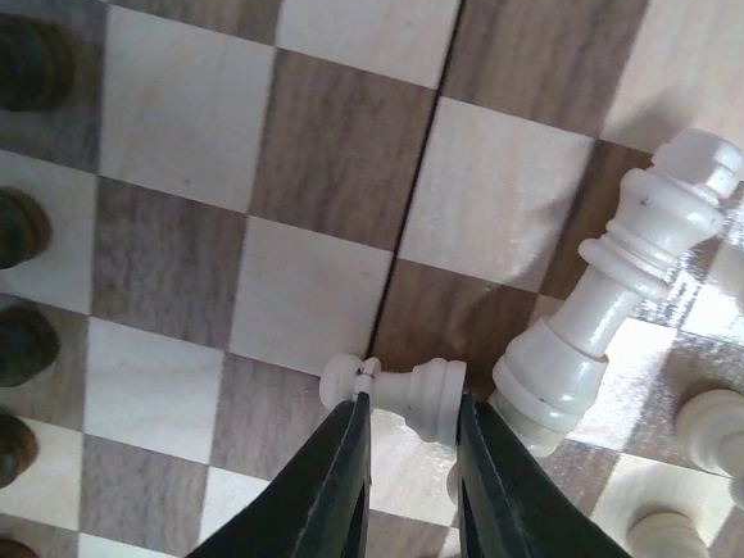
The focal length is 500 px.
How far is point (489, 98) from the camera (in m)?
0.09
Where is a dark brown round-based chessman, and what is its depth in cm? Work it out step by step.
Position in the image: (23, 221)
Edges: (25, 194), (25, 259)
Span in the image = 259 − 194 = 65 px
Actual span ≈ 1.3 cm
Depth = focal length × actual span / span in the image = 500 × 1.3 / 65 = 10.0 cm
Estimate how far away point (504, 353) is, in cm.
10.2
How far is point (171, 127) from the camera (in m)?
0.09
